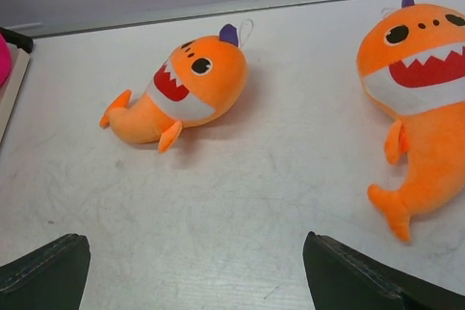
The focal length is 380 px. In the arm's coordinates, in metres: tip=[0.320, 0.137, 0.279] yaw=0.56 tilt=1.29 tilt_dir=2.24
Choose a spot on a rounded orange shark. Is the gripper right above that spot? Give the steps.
Rounded orange shark: pixel (422, 60)
Spot straight below the gripper: (290, 308)
Offset right in the picture ≈ 0.153 m
Offset up in the picture ≈ 0.207 m
Picture right, in the arm's axes = (cos(yaw), sin(yaw)) = (cos(0.56), sin(0.56)) = (0.847, 0.531)
Picture up, in the arm's axes = (-sin(yaw), cos(yaw)) = (-0.531, 0.847)
Move = offset right × picture right + offset up × picture up = 0.153 × (0.847, 0.531) + 0.207 × (-0.531, 0.847) = (0.020, 0.257) m
Goal = tip + move = (0.320, 0.137) + (0.020, 0.257) = (0.340, 0.394) m
Length of the move = √(0.020² + 0.257²) = 0.258 m
Lined up (within 0.02 m)? 0.258 ≥ 0.02, so no
